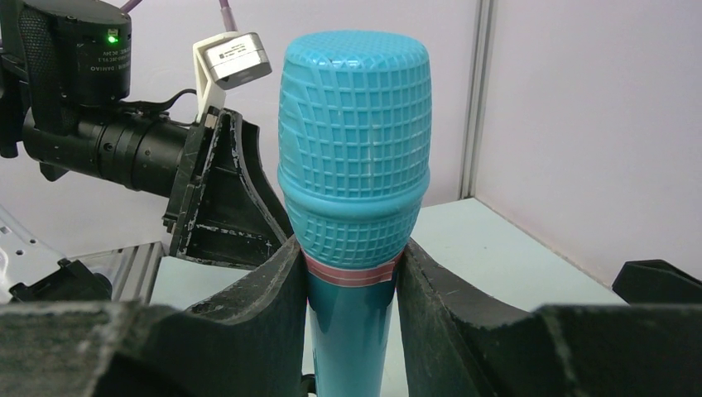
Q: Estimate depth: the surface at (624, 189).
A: The depth is 542 millimeters.
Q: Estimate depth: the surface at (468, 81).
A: The depth is 807 millimeters.
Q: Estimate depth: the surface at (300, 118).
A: The depth is 85 millimeters.
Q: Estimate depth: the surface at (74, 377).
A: The depth is 30 millimeters.
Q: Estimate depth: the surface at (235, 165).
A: The depth is 227 millimeters.
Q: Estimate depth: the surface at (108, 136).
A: The depth is 240 millimeters.
